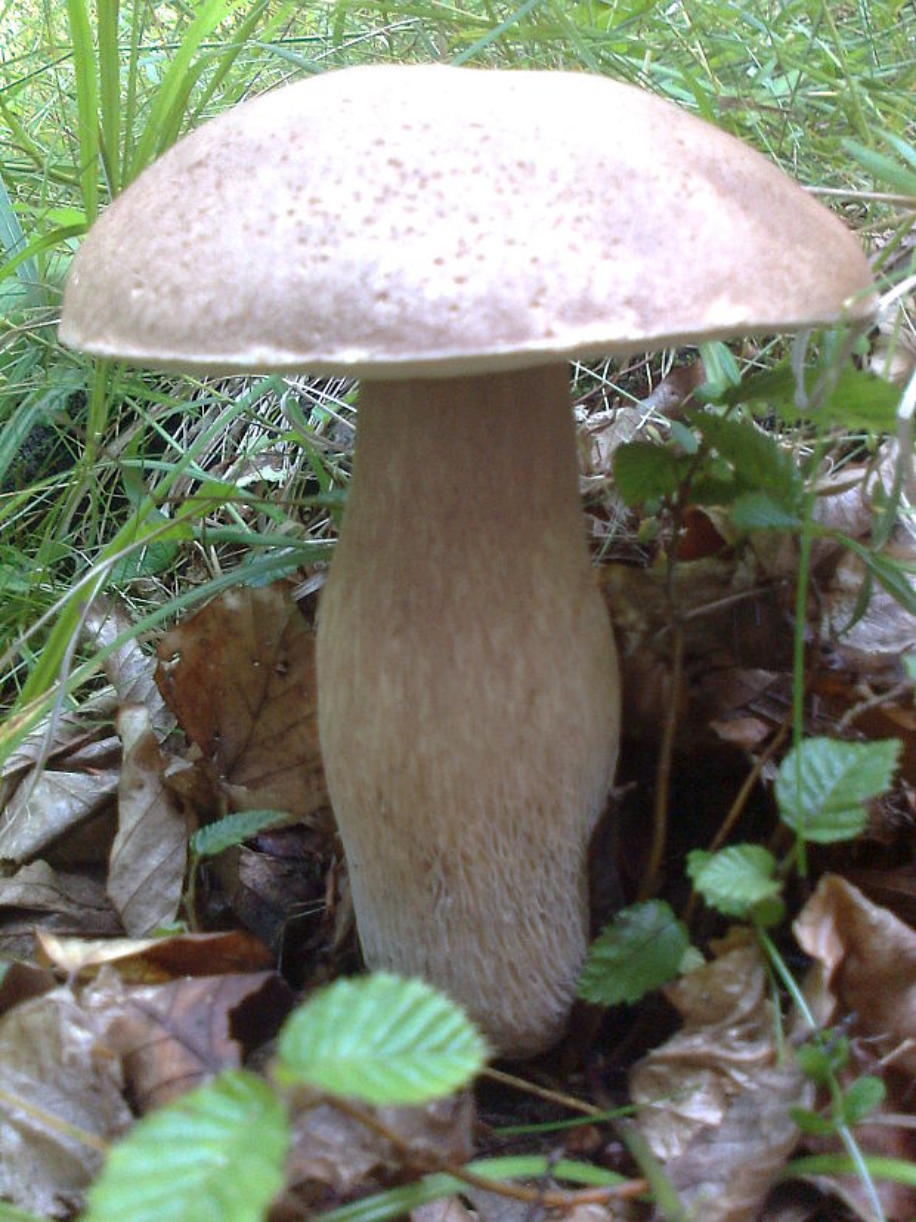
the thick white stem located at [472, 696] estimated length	124 mm
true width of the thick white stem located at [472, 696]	54 mm
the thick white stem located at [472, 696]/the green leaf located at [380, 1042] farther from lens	the thick white stem
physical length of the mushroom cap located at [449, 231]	115 mm
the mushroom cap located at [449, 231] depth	224 mm
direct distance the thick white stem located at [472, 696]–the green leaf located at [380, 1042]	83 mm
